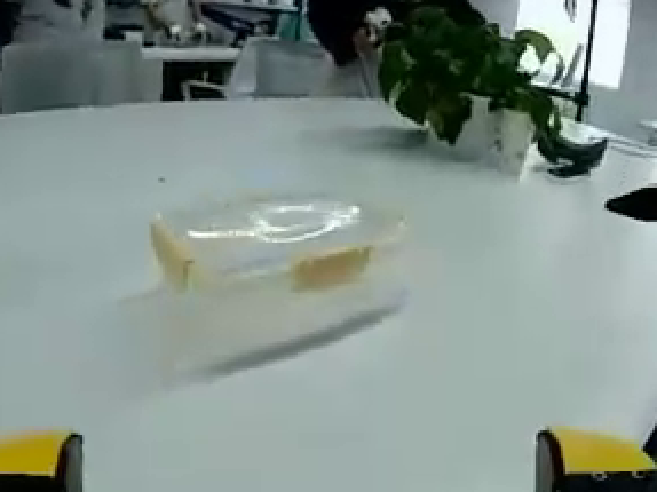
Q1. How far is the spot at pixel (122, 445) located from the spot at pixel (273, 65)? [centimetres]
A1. 273.6 cm

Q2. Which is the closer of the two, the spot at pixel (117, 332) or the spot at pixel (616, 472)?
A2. the spot at pixel (616, 472)

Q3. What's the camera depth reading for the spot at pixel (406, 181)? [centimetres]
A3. 72.1 cm

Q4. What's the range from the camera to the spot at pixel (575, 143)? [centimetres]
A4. 96.6 cm

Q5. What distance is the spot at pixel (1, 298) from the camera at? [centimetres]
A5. 32.5 cm

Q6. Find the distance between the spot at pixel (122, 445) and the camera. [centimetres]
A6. 23.0 cm

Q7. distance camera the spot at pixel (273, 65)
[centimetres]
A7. 269.7 cm

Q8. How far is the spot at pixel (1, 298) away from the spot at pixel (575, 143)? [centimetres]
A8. 107.1 cm

